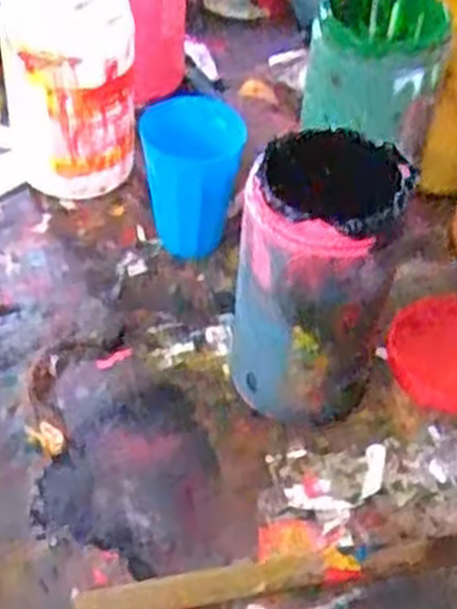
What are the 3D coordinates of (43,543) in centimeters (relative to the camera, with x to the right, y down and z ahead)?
(-10.9, 14.1, 54.4)

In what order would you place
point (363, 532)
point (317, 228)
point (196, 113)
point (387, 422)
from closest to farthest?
point (317, 228), point (363, 532), point (387, 422), point (196, 113)

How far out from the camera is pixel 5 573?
0.527 m

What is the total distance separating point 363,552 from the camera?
0.541 metres

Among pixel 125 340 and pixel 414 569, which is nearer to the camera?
pixel 414 569

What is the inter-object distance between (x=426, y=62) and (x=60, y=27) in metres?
0.254

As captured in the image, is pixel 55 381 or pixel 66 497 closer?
pixel 66 497

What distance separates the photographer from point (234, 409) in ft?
2.034

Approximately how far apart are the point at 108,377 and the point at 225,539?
0.496 feet

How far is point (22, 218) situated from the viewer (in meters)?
0.749

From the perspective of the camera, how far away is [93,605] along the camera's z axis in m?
0.505

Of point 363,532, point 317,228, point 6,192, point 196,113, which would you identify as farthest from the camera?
point 6,192

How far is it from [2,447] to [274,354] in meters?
0.185

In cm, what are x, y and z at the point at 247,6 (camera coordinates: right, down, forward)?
(1.9, -30.1, 99.9)

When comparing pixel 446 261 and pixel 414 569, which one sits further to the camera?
pixel 446 261

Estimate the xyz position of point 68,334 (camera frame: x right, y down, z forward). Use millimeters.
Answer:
(-112, 22, 654)

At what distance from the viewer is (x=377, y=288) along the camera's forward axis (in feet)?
1.745

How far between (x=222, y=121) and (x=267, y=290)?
190 mm

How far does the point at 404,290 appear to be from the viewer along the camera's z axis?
0.749 m

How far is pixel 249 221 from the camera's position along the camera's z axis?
52.9 centimetres

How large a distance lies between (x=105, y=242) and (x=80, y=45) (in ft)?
0.466

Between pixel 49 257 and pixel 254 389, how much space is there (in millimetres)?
204

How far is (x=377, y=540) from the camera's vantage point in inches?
21.52
